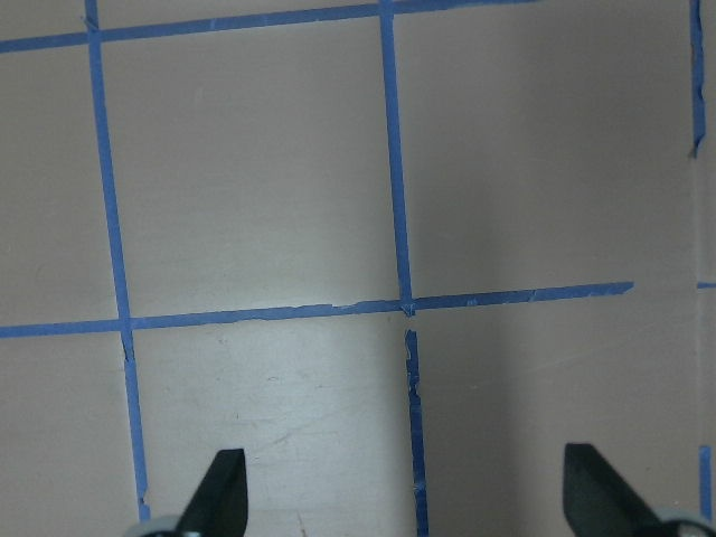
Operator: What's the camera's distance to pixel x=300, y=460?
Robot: 44.7 centimetres.
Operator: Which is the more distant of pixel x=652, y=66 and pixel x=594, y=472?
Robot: Pixel x=652, y=66.
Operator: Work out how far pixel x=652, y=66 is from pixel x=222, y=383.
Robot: 43.9 centimetres.
